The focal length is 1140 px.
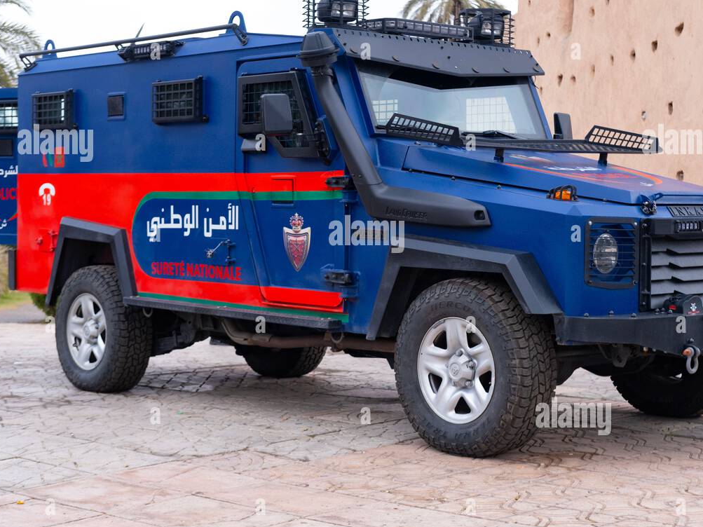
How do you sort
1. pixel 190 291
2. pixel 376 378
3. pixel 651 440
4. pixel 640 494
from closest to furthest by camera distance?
pixel 640 494 < pixel 651 440 < pixel 190 291 < pixel 376 378

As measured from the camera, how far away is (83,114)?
9.84 m

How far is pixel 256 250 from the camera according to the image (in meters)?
8.30

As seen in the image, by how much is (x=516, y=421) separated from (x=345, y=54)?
2698 mm

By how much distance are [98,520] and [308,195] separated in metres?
3.12

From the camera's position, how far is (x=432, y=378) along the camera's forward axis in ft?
23.2

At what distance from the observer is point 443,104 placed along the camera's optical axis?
26.0 feet

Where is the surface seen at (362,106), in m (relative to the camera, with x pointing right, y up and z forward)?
(0.07, 1.04, 7.52)

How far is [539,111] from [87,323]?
4211 mm

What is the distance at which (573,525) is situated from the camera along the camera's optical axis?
5.27 metres

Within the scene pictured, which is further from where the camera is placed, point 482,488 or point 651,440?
point 651,440

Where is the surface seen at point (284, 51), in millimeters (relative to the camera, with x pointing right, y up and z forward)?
(-469, 1493, 8012)

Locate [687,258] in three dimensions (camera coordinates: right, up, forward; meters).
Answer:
(2.01, 0.03, 6.79)

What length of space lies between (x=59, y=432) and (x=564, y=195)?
3773 millimetres

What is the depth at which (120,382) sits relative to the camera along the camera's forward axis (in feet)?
31.0

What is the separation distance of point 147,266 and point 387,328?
261 cm

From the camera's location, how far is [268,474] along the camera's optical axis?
6499mm

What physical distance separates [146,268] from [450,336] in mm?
3280

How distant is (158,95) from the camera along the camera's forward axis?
9.04 metres

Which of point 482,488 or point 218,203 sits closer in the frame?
point 482,488

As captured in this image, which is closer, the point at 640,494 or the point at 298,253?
the point at 640,494

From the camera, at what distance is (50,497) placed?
19.3ft

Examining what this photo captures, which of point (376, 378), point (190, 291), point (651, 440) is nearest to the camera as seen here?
point (651, 440)
